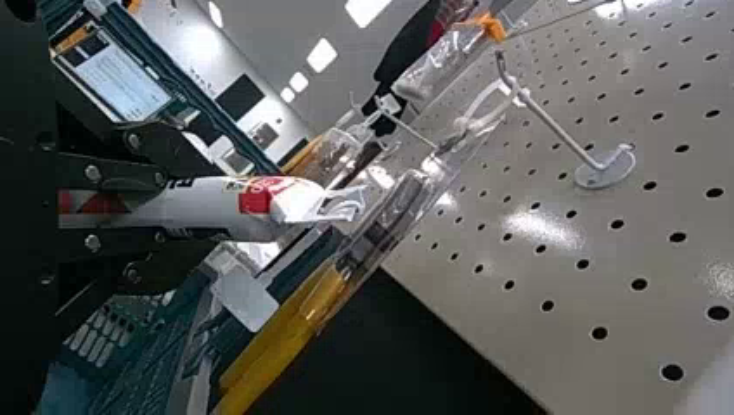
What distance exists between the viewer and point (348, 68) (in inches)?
172.69

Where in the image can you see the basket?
(130,367)

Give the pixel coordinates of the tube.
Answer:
[212,206]

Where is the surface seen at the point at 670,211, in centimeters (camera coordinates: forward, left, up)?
(18.3, -14.6, -0.3)

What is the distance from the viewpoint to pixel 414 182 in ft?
0.673

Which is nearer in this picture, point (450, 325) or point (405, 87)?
point (450, 325)

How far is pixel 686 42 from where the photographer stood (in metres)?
0.272

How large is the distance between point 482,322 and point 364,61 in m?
4.179

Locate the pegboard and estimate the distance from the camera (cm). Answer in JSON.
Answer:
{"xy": [568, 263], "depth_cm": 20.2}

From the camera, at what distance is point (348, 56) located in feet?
13.646

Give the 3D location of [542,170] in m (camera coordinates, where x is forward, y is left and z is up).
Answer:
(0.275, -0.125, 0.026)

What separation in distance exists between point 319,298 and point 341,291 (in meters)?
0.011

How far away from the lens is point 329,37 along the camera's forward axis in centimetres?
411.8

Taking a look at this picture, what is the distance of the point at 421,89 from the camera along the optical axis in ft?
1.112

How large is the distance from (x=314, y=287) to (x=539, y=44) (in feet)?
1.465

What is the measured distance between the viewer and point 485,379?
0.675 ft

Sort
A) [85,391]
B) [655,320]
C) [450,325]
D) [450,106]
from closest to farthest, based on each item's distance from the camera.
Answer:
[655,320] < [450,325] < [85,391] < [450,106]

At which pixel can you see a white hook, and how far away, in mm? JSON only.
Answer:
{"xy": [558, 132], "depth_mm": 219}

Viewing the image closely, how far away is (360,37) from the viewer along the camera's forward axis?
3715mm

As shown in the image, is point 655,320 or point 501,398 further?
point 501,398

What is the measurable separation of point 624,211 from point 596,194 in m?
0.024
